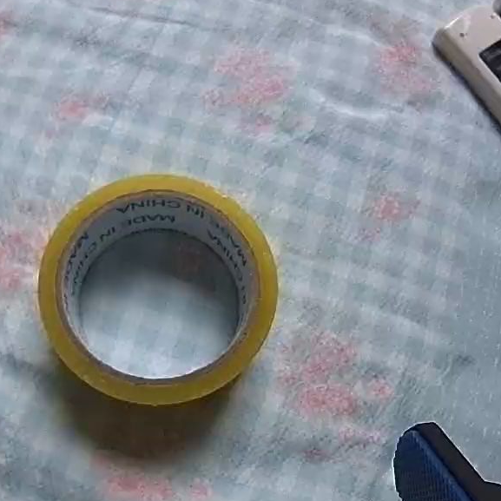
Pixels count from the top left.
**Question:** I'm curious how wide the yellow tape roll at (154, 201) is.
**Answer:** Approx. 95 mm.

